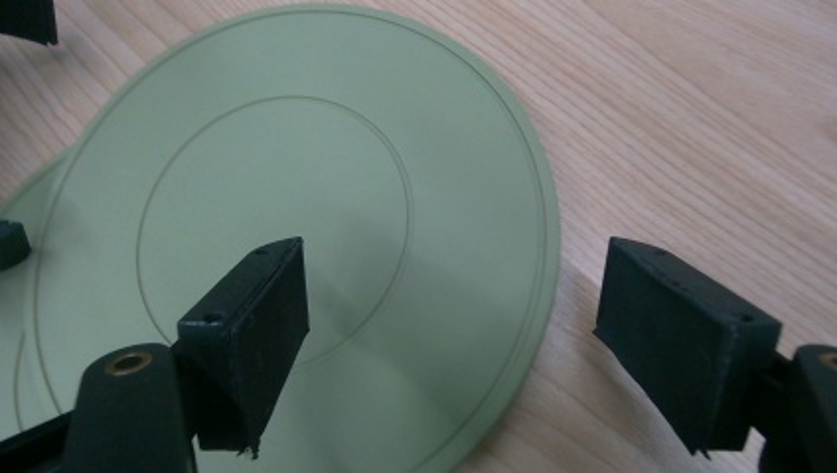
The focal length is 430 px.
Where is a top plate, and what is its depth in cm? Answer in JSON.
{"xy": [318, 125], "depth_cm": 13.5}
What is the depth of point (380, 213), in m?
0.126
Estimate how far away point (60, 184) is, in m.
0.130
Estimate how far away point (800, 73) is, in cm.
12.5
